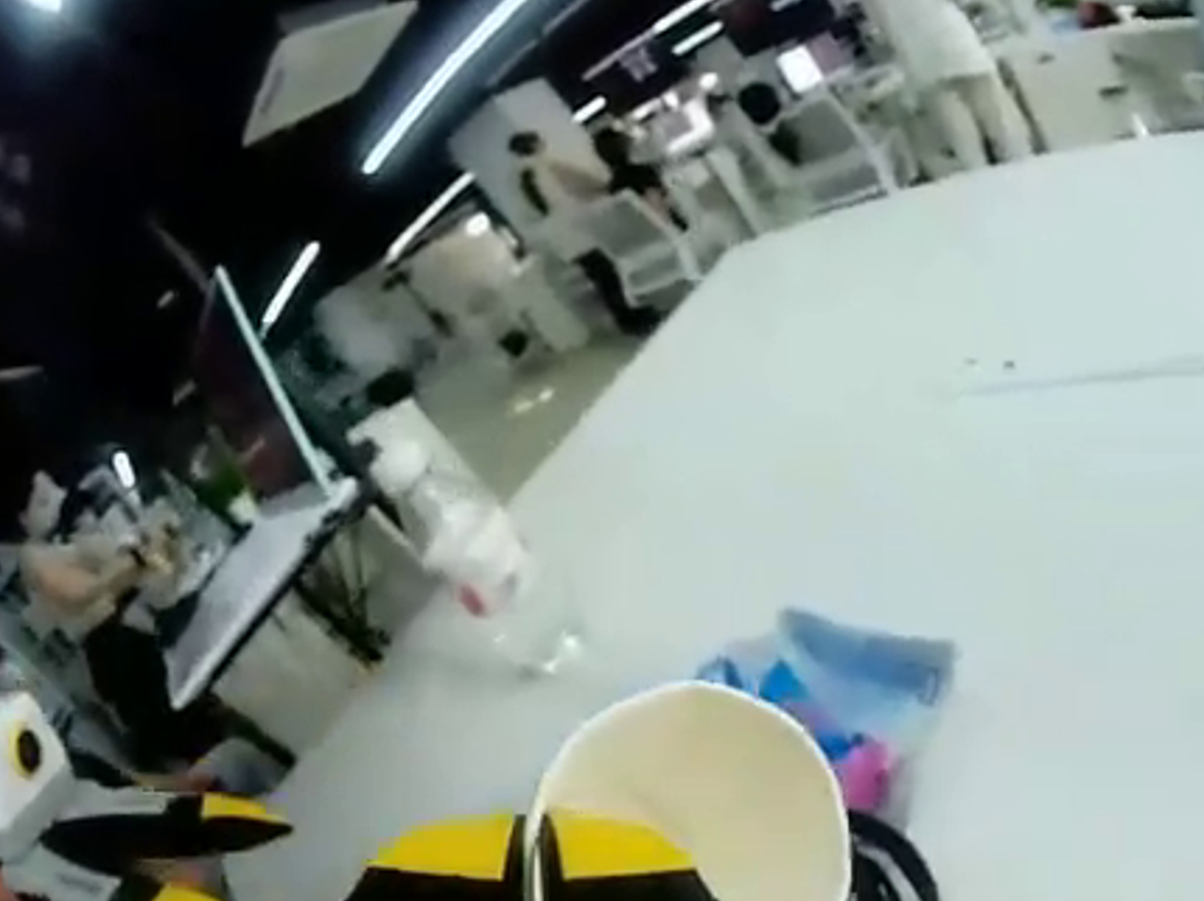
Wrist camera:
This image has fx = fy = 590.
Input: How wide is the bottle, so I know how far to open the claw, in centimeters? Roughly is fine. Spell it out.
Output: Five centimetres.
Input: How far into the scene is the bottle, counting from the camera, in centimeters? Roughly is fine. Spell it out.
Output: Thirty-four centimetres.
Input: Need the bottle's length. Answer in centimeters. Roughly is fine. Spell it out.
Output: Eighteen centimetres.
